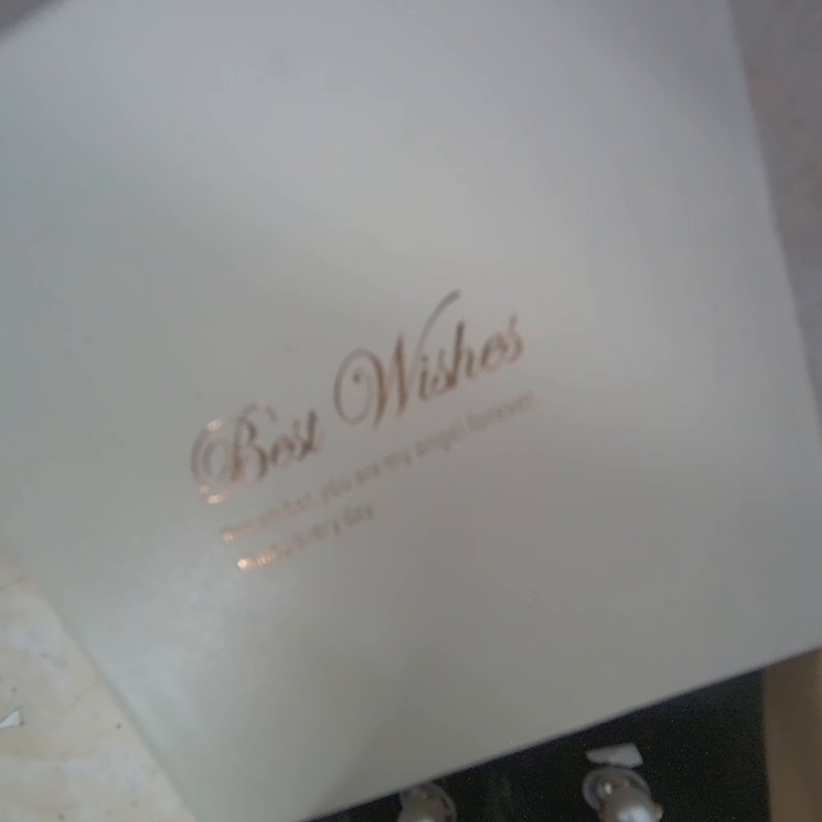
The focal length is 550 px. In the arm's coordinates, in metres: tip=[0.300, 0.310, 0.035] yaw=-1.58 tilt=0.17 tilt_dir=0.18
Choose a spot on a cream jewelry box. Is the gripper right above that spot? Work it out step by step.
Cream jewelry box: at (309, 367)
Where the gripper would land: (427, 702)
Offset right in the picture ≈ -0.012 m
Offset up in the picture ≈ 0.070 m
Picture right, in the arm's axes = (cos(yaw), sin(yaw)) = (cos(-1.58), sin(-1.58)) = (-0.009, -1.000)
Picture up, in the arm's axes = (-sin(yaw), cos(yaw)) = (1.000, -0.009)
Move = offset right × picture right + offset up × picture up = -0.012 × (-0.009, -1.000) + 0.070 × (1.000, -0.009) = (0.070, 0.011) m
New position = tip + move = (0.300, 0.310) + (0.070, 0.011) = (0.370, 0.321) m
Distance to move = √(0.070² + 0.011²) = 0.071 m
Lined up (within 0.02 m)? 0.071 ≥ 0.02, so no
